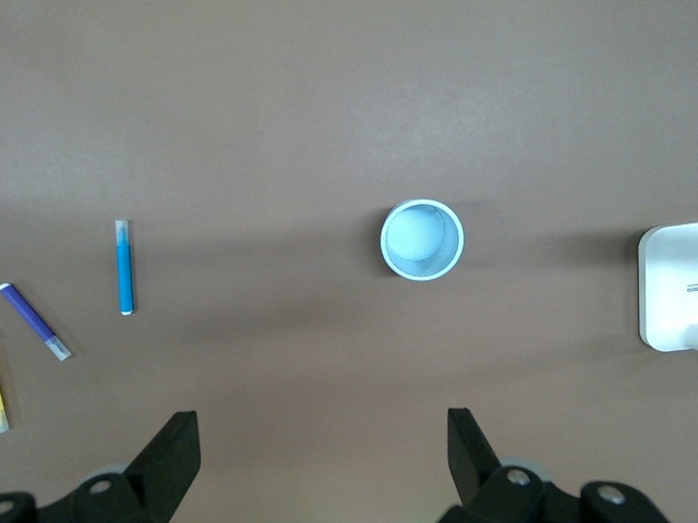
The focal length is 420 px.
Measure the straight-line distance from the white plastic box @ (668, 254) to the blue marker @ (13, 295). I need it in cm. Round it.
~88 cm

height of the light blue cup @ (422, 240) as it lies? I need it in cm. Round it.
~8 cm

